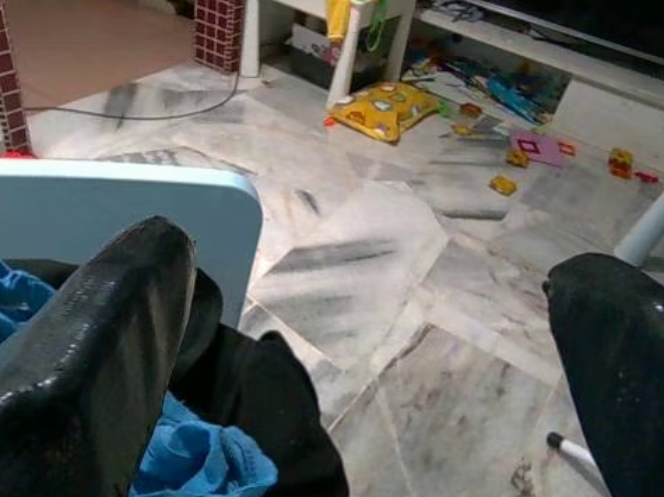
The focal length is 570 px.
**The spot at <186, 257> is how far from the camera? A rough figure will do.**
Roughly 95 millimetres

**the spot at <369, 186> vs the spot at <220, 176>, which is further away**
The spot at <369, 186>

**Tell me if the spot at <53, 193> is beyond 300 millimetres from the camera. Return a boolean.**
True

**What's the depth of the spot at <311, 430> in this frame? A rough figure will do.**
Roughly 332 millimetres

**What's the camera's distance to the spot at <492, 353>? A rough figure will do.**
Roughly 1151 millimetres

